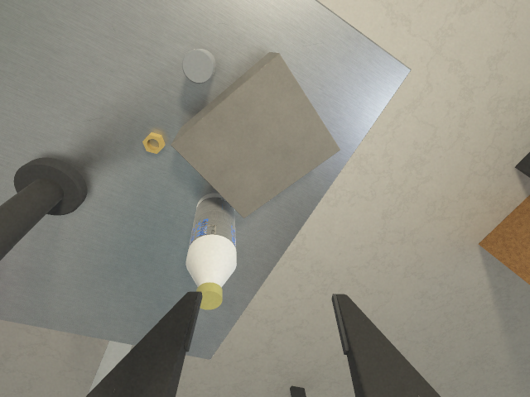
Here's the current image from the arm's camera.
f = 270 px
Only counting the approach direction, the bottle @ [212, 248] is forward of the fingertip plane by 16 cm.
In the gripper's forward direction, the gap from the tips to the cylinder @ [199, 65] measures 25 cm.
The straight-line distance between the gripper tips and the nut @ [151, 148] is 34 cm.
Relative to the jaws, the side-to-side position of the bottle @ [212, 248] is 7 cm left.
From the hand's current position, the spot at [101, 31] is to the left.
Along where the gripper points, the separation between its tips and the spot at [101, 31] is 30 cm.
